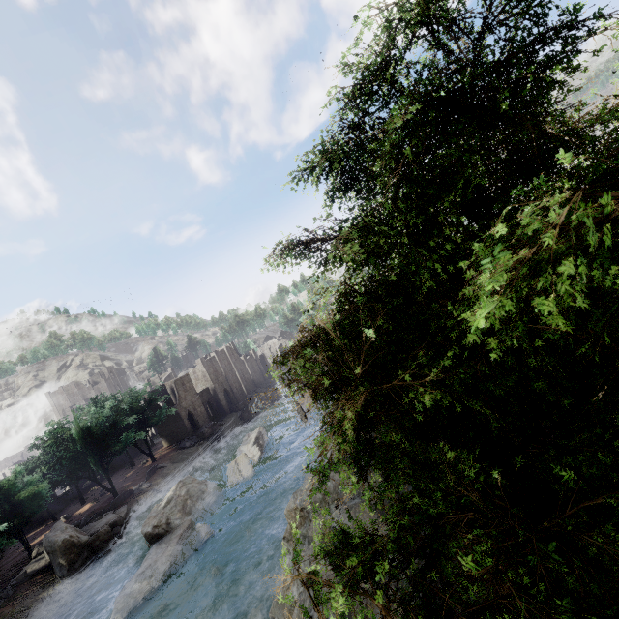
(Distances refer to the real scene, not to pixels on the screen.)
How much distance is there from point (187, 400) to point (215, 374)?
34.4 feet

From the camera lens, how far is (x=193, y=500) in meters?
28.8

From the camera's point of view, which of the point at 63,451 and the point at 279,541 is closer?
the point at 279,541

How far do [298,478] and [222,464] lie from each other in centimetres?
1769

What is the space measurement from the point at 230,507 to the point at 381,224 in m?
30.3

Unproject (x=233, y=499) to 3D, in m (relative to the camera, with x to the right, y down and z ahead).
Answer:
(-7.25, 18.15, 29.56)

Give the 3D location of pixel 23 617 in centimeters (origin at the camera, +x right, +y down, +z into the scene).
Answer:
(-2068, 2229, 2239)

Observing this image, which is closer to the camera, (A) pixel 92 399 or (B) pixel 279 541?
(B) pixel 279 541

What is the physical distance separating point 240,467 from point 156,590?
44.3 ft

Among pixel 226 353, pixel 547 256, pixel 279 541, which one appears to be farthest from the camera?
pixel 226 353

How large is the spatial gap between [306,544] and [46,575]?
28215mm

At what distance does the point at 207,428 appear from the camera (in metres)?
53.5

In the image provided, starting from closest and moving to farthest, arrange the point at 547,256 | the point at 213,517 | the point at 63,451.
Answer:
the point at 547,256 < the point at 213,517 < the point at 63,451

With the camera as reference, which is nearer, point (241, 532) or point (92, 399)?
point (241, 532)

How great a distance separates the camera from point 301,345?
804 centimetres

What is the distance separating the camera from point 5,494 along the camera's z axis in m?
29.2

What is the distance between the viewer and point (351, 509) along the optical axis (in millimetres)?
13789

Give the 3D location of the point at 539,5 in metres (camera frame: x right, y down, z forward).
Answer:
(2.33, -3.08, 3.13)

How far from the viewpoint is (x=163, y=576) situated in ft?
70.8

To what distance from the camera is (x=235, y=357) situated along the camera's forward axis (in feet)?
242

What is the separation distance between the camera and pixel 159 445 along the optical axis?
57.8 meters

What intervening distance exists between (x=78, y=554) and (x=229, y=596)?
715 inches

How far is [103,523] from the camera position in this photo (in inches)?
1224
